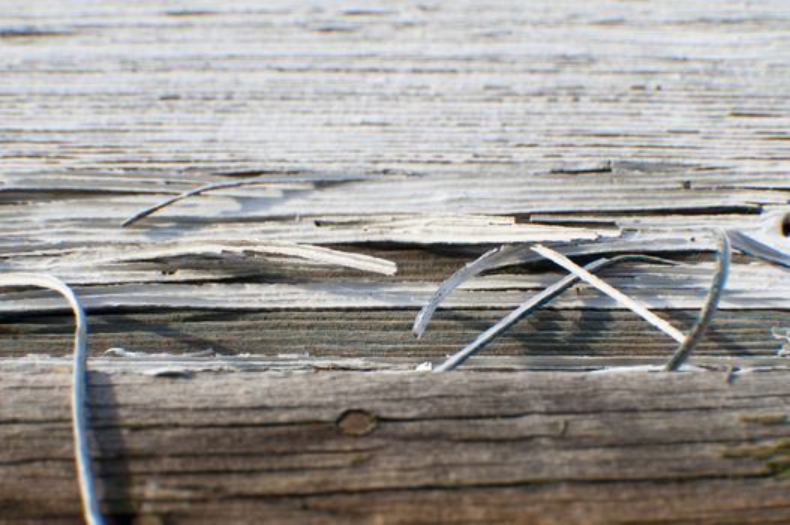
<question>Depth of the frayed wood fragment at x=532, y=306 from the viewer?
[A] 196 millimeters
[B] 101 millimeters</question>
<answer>[A] 196 millimeters</answer>
